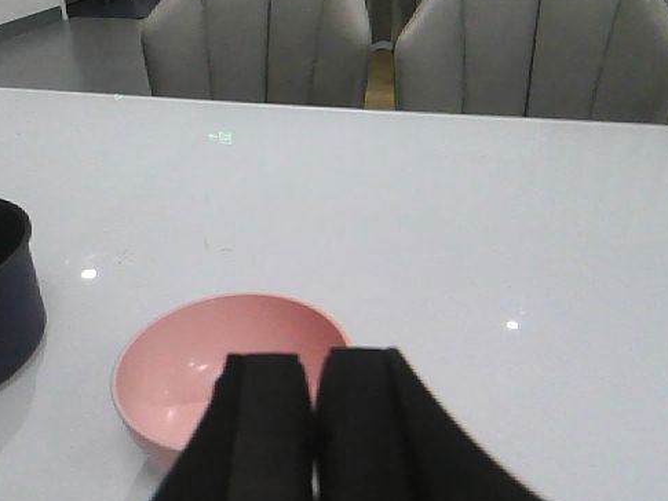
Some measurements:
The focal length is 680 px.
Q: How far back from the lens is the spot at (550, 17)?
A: Roughly 1.228 m from the viewpoint.
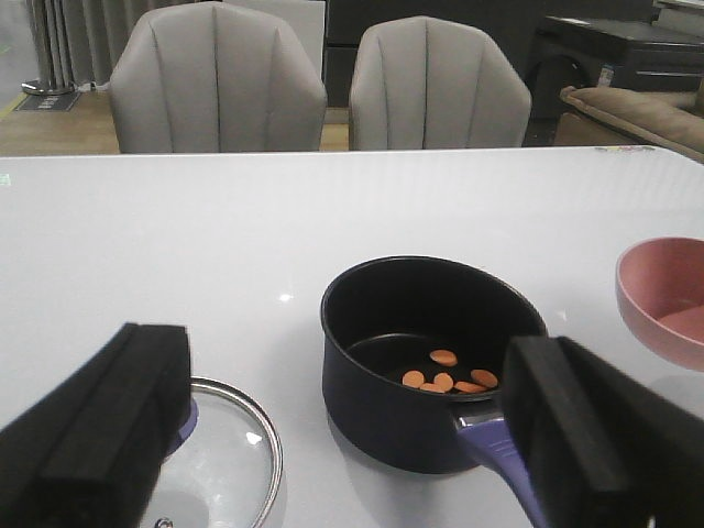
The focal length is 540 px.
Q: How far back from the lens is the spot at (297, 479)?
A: Roughly 0.382 m from the viewpoint.
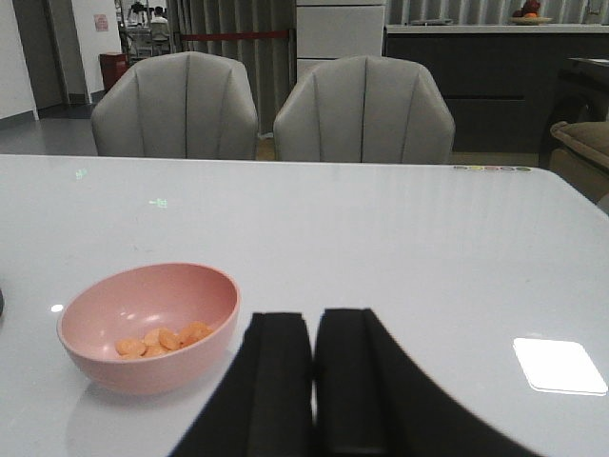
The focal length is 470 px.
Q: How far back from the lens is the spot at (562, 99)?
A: Roughly 1.949 m from the viewpoint.
